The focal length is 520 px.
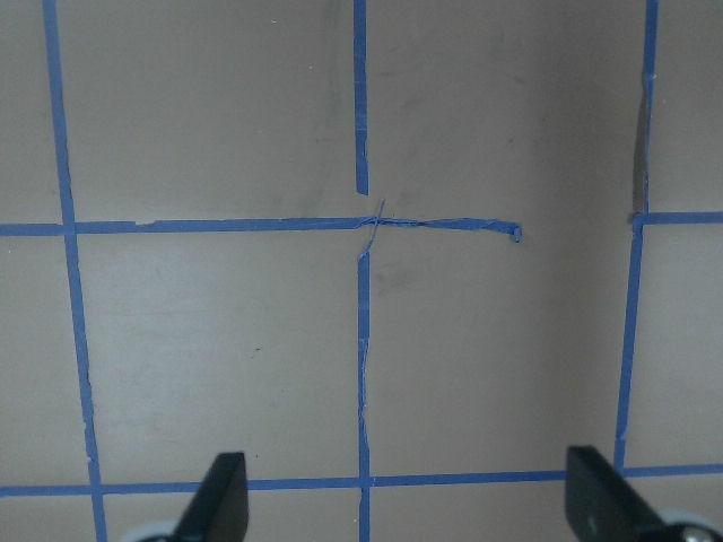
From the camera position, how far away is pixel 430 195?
44.0 cm

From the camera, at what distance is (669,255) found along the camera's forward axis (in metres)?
0.46

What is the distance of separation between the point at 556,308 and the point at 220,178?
0.31 metres

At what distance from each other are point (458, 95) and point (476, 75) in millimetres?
21

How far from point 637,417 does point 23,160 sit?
22.76 inches

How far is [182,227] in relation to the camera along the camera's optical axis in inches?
17.19

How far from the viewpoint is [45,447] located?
0.47 metres

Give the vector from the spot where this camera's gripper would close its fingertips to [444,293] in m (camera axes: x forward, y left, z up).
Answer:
(0.296, -0.056, 0.038)

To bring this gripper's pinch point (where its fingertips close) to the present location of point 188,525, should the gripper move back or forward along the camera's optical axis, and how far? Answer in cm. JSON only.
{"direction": "back", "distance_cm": 5.1}

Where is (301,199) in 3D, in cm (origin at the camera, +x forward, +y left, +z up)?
(43.6, 5.6, 5.7)

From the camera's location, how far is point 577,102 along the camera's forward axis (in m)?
0.43

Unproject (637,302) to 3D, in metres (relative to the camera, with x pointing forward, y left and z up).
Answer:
(0.463, -0.239, -0.031)

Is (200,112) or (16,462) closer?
(200,112)

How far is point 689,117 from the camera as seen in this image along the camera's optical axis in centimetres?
43.6

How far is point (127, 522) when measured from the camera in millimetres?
483

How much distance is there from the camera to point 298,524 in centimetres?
48.9

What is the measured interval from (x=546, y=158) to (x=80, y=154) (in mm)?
382

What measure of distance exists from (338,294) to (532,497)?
269 millimetres

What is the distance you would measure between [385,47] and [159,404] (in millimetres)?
361

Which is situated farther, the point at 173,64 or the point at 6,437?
the point at 6,437

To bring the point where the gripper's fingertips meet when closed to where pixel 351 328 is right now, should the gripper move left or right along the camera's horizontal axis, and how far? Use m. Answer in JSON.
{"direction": "left", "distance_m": 0.025}

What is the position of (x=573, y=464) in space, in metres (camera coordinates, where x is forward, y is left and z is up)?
(0.140, -0.055, -0.053)

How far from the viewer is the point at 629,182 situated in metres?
0.44

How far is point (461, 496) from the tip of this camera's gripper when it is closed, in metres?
0.37

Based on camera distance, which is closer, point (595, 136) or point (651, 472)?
point (595, 136)
